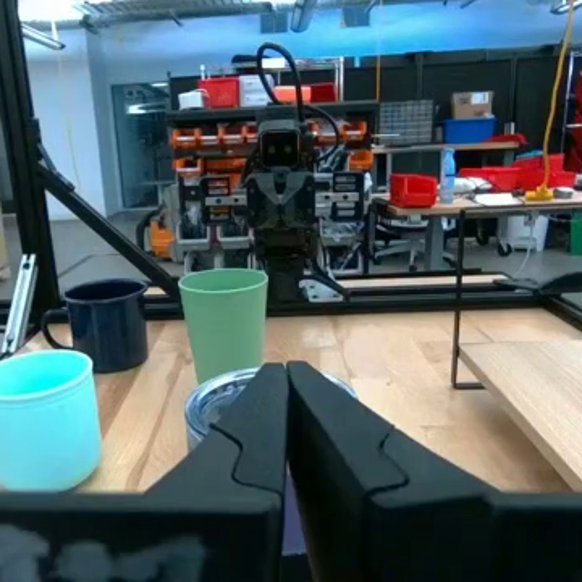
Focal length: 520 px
Question: Is the separation between the cyan mug @ (x=29, y=396) and the tool tip below 0.5 metres? Answer yes or no.
Answer: yes

Question: Along the approach direction, how far is the green cup past the fingertips?
Answer: ~0.338 metres

Question: Q: lateral offset of the green cup from the end effector's fingertips.
Answer: left 0.015 metres

